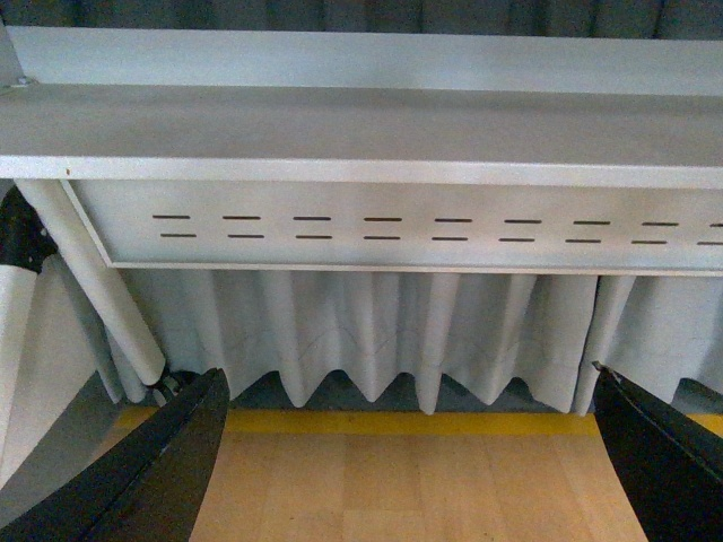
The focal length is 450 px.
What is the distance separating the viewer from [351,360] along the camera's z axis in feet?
2.622

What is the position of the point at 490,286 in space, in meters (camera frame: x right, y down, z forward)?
(0.211, 0.014, 0.732)

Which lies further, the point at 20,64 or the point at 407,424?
the point at 407,424

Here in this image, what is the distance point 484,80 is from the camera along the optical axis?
1.744ft

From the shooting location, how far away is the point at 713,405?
32.05 inches

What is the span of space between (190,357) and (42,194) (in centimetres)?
39.5

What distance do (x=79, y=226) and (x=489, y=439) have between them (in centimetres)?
69.3

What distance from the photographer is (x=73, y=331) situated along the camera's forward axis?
68.4 centimetres

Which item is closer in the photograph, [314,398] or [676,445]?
[676,445]

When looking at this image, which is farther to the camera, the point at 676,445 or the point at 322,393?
the point at 322,393

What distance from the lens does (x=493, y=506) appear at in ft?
2.246

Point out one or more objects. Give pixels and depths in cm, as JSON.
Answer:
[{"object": "white table leg", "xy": [96, 282], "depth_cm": 55.6}]

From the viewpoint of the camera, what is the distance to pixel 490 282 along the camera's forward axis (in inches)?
28.75

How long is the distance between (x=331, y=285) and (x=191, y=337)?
255 mm

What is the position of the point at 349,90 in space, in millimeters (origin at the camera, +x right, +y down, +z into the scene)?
(-13, -220, 531)

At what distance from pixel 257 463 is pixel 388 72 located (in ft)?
2.011

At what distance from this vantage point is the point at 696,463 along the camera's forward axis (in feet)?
0.231

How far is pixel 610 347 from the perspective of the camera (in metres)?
0.770
